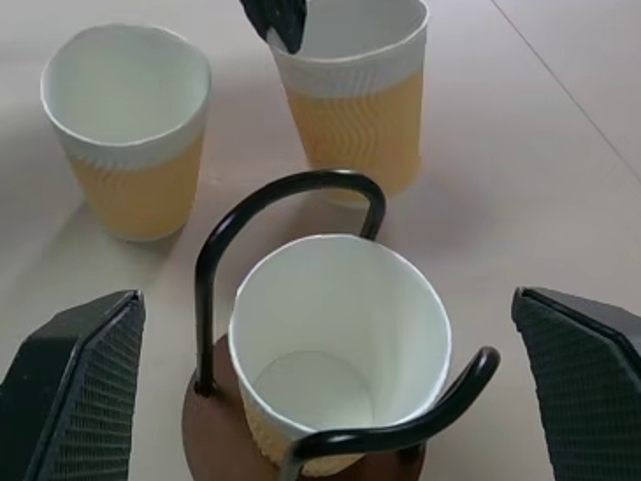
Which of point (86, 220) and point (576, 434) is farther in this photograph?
point (86, 220)

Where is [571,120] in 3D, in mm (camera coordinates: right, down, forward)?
(150, -72, 431)

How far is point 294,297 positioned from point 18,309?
5.50 inches

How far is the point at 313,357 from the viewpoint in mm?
323

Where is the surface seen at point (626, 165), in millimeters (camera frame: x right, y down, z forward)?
(176, -43, 418)

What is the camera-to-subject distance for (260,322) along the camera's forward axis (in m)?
0.270

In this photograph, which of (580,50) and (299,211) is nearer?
(299,211)

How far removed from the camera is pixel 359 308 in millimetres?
281

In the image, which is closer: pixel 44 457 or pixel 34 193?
pixel 44 457

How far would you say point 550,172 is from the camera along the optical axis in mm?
406

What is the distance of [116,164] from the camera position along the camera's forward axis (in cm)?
28.1

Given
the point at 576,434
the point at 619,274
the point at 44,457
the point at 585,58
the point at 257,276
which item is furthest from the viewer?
the point at 585,58

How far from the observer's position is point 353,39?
332 millimetres

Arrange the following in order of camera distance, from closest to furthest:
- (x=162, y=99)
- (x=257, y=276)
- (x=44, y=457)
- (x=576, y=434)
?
(x=44, y=457)
(x=576, y=434)
(x=257, y=276)
(x=162, y=99)

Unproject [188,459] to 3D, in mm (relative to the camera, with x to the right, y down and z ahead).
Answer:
(-55, 91, 284)

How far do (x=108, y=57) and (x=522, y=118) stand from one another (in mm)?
248

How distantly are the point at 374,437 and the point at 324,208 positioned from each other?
19.5 cm

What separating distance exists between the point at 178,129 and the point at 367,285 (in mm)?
97

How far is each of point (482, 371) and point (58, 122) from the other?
7.24 inches

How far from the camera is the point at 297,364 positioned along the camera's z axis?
0.319 m

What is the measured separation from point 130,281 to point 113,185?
57 mm

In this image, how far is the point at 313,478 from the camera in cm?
28.8

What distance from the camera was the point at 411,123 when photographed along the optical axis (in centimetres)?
34.1
